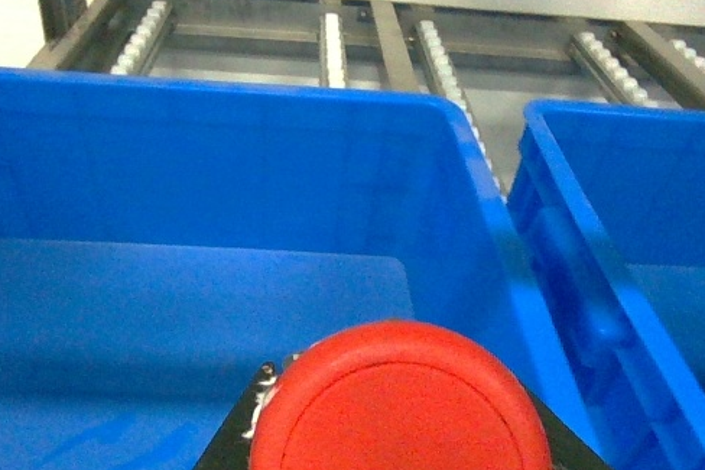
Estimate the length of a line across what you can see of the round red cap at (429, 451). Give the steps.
Actual span ≈ 3.4 cm
Edges: (252, 451), (548, 451)
Span in the image = 548 − 252 = 296 px
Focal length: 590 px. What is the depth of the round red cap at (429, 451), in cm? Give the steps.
Depth = focal length × actual span ÷ span in the image = 590 × 3.4 ÷ 296 = 6.8 cm
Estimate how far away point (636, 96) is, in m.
0.88
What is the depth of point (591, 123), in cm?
44.8
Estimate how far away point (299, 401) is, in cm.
6.8
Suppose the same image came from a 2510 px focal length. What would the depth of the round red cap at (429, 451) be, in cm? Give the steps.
Depth = focal length × actual span ÷ span in the image = 2510 × 3.4 ÷ 296 = 28.8 cm
